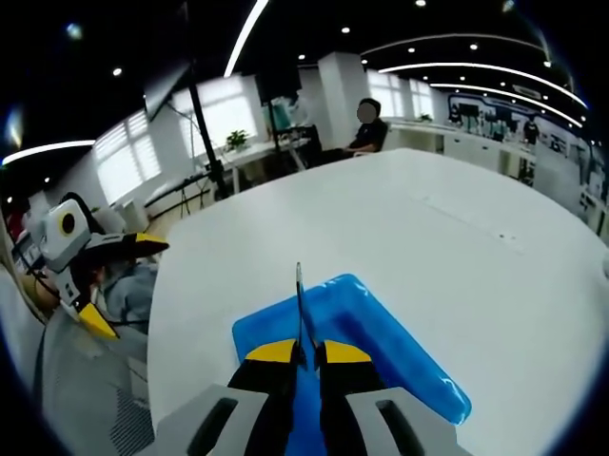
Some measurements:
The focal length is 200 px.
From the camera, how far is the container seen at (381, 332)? The distance between the camera and the container seen at (381, 332) comes out to 0.152 m.
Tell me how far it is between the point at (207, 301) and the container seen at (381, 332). In the real scene, the point at (207, 301) and the container seen at (381, 332) are separated by 0.237 m, point to point.
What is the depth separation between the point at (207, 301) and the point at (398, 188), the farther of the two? From the camera, the point at (398, 188) is more distant than the point at (207, 301) by 0.211 m.
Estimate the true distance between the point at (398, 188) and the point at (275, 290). Going straight from the point at (398, 188) to the point at (275, 290) covers 0.407 m.
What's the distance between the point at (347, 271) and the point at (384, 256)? Between the point at (347, 271) and the point at (384, 256), the distance is 0.061 m.
